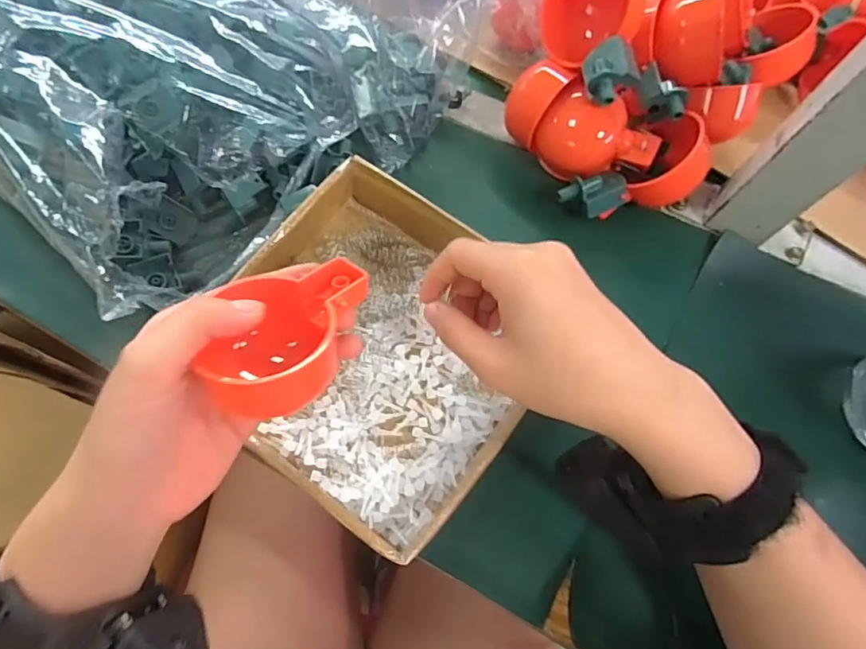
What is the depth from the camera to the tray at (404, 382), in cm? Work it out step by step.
Edges: (253, 251), (498, 453)
True size across the view ≈ 20.5 cm
Apparent size = √((498 − 253)² + (453 − 251)²) = 318 px
Focal length ≈ 510 px
Distance = focal length × true size ÷ apparent size = 510 × 20.5 ÷ 318 = 32.9 cm
